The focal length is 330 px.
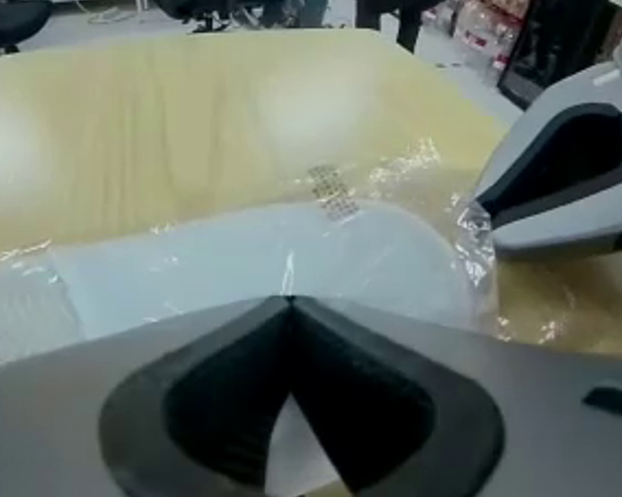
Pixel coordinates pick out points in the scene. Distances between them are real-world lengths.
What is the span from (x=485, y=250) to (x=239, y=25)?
2511 mm

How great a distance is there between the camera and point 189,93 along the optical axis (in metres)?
0.22

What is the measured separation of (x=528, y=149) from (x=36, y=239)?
24.8cm

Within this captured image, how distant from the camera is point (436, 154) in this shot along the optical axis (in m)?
0.22

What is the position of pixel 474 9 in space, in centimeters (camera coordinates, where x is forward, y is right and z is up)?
(196.0, 132.4, 172.9)

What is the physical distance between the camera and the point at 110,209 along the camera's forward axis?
0.513 ft

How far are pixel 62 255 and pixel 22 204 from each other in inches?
1.91

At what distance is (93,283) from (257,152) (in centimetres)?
11.9

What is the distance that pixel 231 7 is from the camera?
4.304 feet

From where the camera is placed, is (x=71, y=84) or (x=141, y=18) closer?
(x=71, y=84)

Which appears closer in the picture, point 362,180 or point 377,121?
point 362,180

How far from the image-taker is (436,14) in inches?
97.25

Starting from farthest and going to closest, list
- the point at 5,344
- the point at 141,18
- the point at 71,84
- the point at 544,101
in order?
the point at 141,18 → the point at 71,84 → the point at 544,101 → the point at 5,344

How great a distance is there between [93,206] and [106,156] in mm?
41

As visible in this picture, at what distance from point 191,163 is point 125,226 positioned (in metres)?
0.06

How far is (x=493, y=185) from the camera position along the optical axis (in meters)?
0.15

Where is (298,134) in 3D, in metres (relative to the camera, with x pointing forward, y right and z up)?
(0.213, -0.008, 0.076)

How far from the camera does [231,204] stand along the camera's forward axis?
17.2 centimetres

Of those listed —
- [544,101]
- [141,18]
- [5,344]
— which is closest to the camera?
[5,344]

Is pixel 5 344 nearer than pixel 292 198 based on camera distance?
Yes

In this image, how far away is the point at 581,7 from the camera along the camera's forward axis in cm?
122.0

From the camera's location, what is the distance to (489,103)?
6.009 ft

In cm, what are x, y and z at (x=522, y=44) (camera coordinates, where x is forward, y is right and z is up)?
(164.3, 139.5, 118.4)
